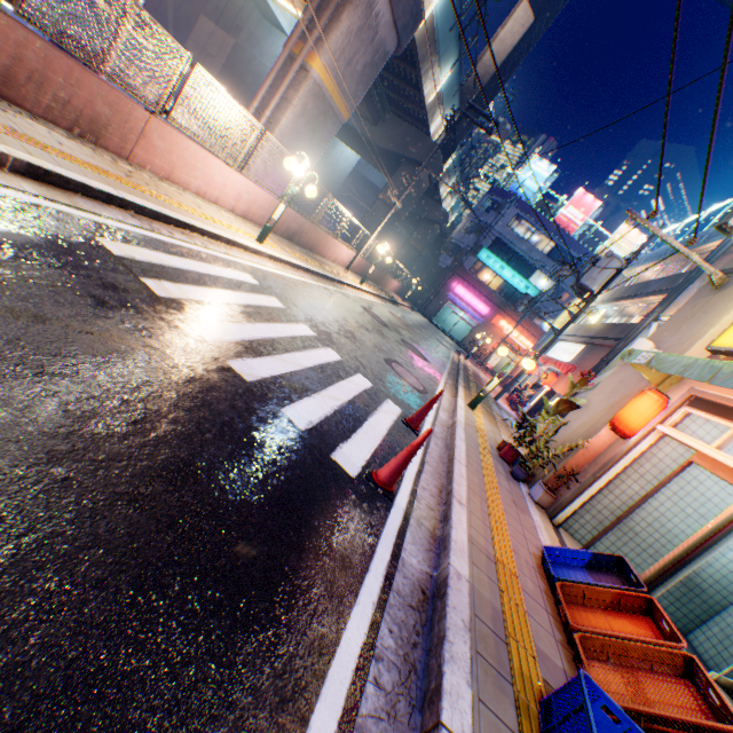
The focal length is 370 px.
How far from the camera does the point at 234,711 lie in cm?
159

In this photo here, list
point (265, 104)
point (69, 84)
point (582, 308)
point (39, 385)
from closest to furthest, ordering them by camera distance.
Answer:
point (39, 385) → point (69, 84) → point (265, 104) → point (582, 308)

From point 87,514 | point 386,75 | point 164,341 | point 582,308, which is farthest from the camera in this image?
point 386,75

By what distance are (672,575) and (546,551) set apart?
51.0 inches

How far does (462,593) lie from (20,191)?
596 centimetres

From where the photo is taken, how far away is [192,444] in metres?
2.68

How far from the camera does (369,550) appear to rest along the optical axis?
9.99ft

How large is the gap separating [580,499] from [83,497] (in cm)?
722

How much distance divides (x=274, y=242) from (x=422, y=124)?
17.0 meters

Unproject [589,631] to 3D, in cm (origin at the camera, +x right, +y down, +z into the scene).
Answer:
(222, 264, 365)

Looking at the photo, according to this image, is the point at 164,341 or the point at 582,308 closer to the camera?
the point at 164,341

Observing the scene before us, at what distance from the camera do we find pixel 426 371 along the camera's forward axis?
1231 centimetres

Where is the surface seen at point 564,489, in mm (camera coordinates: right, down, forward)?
(3757, 2341, 6969)

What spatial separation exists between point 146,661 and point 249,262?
25.1 ft

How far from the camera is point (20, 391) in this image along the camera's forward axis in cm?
212

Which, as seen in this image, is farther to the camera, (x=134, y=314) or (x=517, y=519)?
(x=517, y=519)

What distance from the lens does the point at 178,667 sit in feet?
5.21

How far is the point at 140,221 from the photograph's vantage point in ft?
18.4

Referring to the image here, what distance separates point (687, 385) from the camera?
6.17 metres

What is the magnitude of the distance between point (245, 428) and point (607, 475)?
6269 millimetres

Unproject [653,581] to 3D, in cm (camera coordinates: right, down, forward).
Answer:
(330, 247, 421)

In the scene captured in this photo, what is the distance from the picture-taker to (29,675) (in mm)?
1294

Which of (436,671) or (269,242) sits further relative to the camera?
(269,242)
